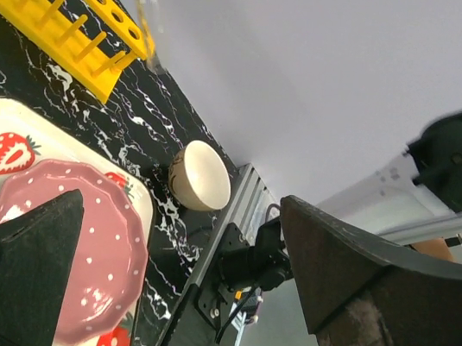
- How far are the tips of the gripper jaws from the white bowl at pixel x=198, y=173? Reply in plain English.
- Roughly 41.5cm.
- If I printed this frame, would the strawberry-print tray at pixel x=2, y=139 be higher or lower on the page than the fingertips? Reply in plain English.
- In the frame, the strawberry-print tray at pixel x=2, y=139 appears higher than the fingertips.
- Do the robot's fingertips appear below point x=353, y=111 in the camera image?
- Yes.
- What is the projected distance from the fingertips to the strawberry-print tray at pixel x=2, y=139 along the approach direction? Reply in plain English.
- 17.2cm in the pointing direction.
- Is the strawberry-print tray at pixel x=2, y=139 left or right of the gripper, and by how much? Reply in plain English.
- Just about 20.2cm to the left.
